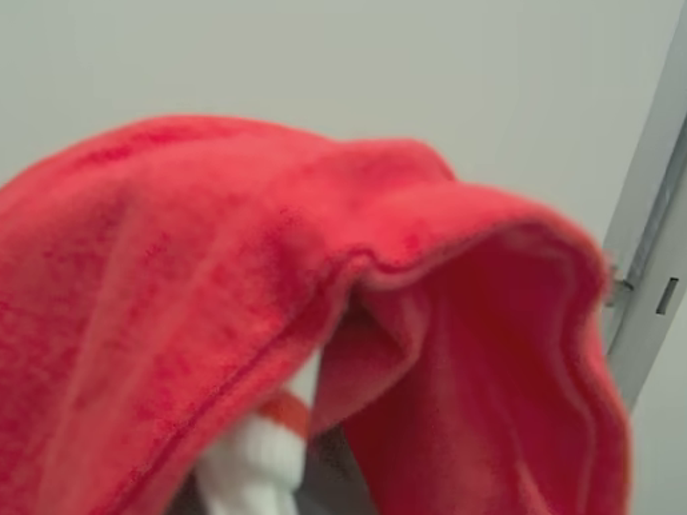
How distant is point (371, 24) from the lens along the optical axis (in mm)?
553

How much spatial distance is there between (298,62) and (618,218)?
0.305 metres

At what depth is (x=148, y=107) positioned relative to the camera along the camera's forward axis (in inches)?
21.95

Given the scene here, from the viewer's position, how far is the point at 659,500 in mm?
678

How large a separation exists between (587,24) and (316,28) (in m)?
0.211

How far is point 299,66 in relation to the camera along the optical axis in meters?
0.558

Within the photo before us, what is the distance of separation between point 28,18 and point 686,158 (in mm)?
561

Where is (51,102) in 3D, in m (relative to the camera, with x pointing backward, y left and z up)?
(-0.553, 0.254, 0.137)

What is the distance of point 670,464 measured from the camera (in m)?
0.668

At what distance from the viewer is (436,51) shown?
562 mm

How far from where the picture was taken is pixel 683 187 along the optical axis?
0.605m

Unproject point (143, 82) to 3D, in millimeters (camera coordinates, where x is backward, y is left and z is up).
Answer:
(-553, 170, 149)

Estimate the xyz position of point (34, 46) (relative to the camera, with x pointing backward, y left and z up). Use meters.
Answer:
(-0.537, 0.261, 0.180)

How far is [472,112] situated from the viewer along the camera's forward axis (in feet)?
1.899

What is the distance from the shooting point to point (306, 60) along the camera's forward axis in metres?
0.557
